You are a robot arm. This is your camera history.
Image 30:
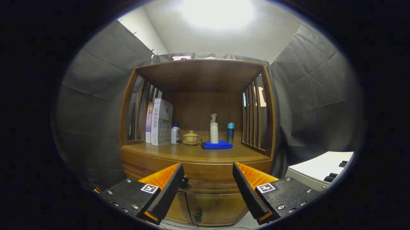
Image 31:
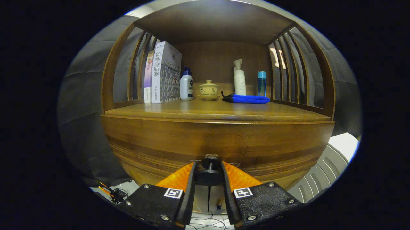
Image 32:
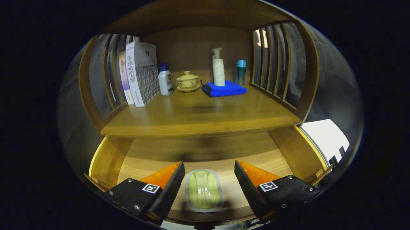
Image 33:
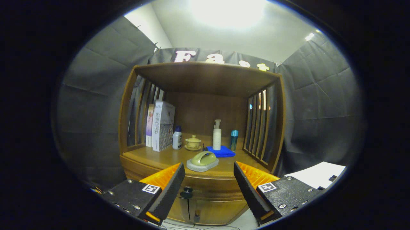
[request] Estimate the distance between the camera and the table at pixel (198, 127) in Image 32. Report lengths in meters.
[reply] Roughly 0.191 m.
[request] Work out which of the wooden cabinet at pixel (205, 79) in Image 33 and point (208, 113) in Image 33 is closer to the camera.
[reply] The wooden cabinet at pixel (205, 79) in Image 33.
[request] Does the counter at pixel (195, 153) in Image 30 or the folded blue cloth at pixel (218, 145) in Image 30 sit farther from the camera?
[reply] The folded blue cloth.
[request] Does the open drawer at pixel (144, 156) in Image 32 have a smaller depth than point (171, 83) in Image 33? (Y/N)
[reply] Y.
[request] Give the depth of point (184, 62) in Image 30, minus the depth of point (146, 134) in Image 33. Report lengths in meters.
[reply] -0.118 m.
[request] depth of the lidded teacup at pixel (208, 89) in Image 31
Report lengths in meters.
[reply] Roughly 0.343 m.
